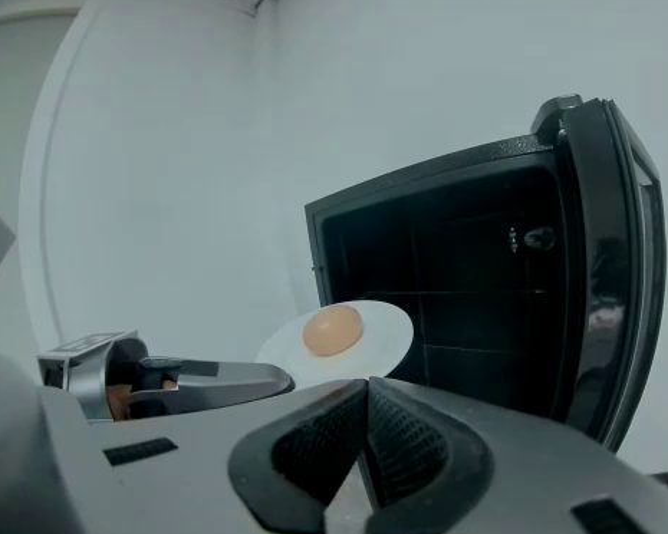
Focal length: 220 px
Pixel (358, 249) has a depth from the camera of 16.3 inches.
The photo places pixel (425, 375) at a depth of 22.9 inches.
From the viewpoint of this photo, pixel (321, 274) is 14.7 inches away.
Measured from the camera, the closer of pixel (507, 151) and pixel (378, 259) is pixel (507, 151).
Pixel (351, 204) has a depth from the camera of 12.2 inches.
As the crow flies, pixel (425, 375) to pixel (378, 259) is 16.3 inches.
